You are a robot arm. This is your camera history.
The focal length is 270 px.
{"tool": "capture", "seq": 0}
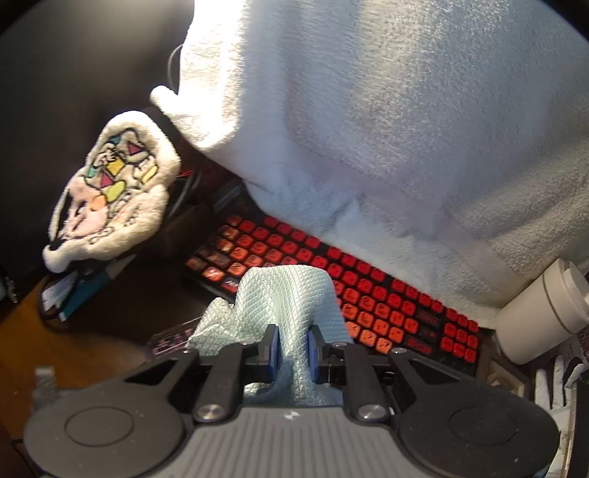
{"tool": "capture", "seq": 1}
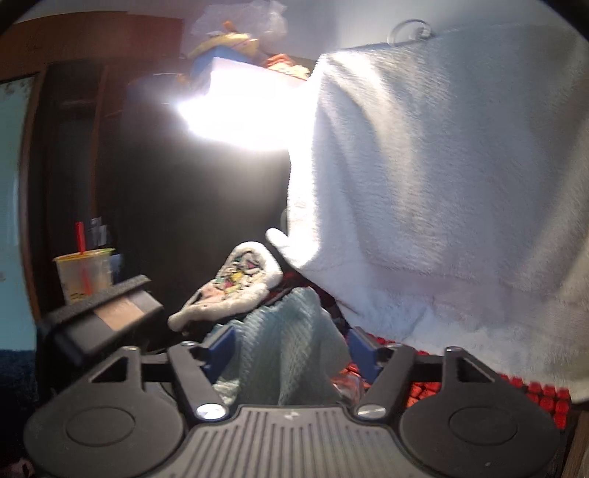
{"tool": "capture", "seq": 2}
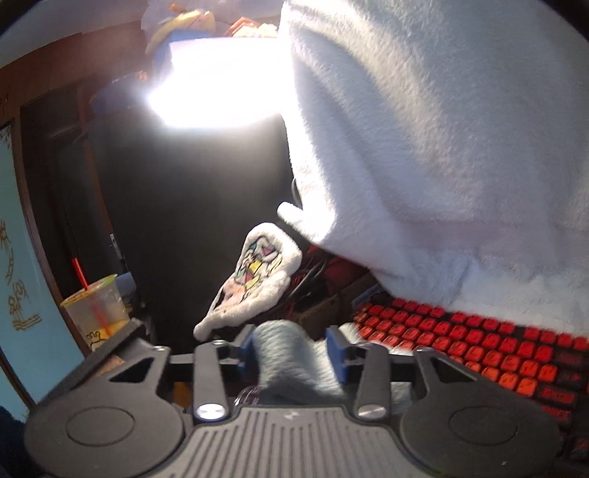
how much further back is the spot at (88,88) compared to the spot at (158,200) Around 677 mm.
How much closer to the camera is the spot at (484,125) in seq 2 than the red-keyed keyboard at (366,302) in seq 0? 113 mm.
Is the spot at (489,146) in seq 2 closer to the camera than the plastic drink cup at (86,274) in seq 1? Yes.
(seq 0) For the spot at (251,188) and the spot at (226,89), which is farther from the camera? The spot at (251,188).
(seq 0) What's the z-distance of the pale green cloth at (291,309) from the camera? Around 127 mm.
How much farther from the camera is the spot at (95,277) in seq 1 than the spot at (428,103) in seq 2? 92 mm.
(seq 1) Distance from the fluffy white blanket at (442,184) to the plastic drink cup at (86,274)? Around 425 mm.
